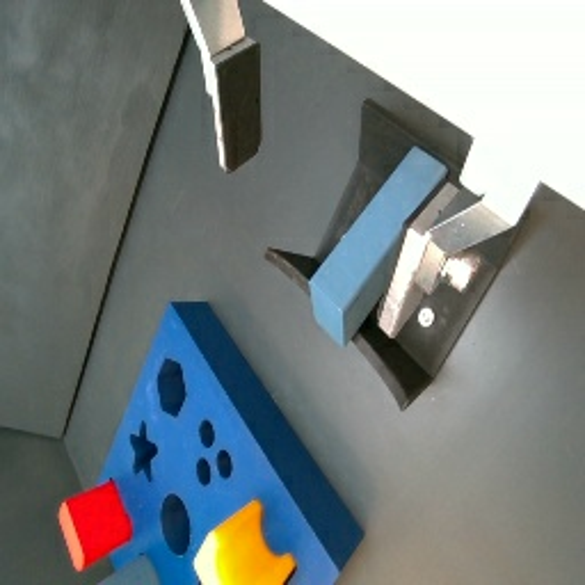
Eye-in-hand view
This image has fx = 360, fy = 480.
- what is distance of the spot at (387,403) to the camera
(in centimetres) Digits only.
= 27.8
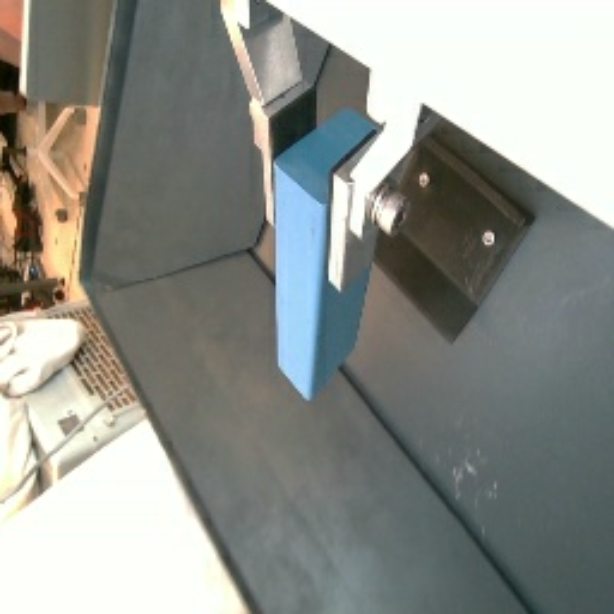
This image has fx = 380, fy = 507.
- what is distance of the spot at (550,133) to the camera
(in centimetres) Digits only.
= 6.1
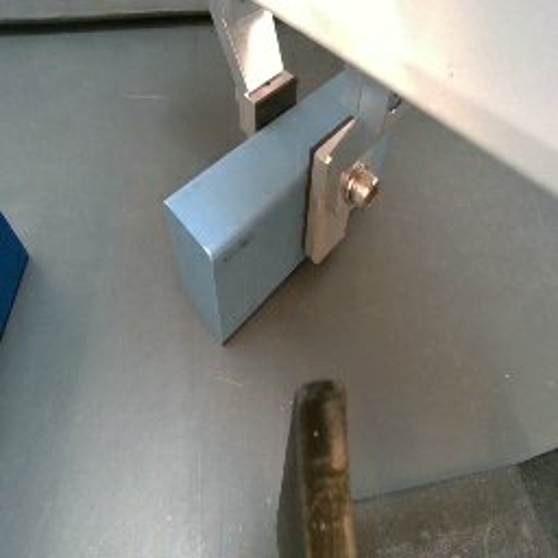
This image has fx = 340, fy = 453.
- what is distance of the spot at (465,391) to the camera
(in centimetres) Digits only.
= 12.4
